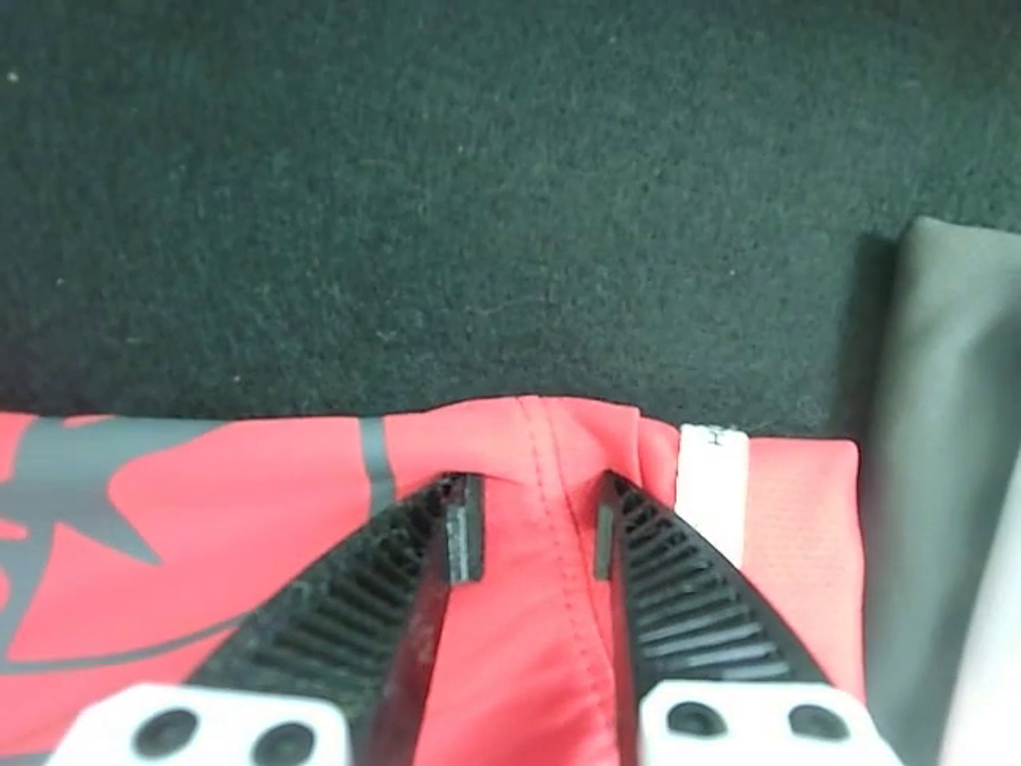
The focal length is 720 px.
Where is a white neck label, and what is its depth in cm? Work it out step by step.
Location: (712, 481)
Edges: (677, 494), (746, 497)
Apparent size = √((746 - 677)² + (497 - 494)²) = 69 px
Real size ≈ 1.2 cm
Depth = focal length × real size / apparent size = 720 × 1.2 / 69 = 12.5 cm
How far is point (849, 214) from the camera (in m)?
0.127
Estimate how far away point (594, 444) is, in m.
0.123
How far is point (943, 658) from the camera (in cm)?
11.7
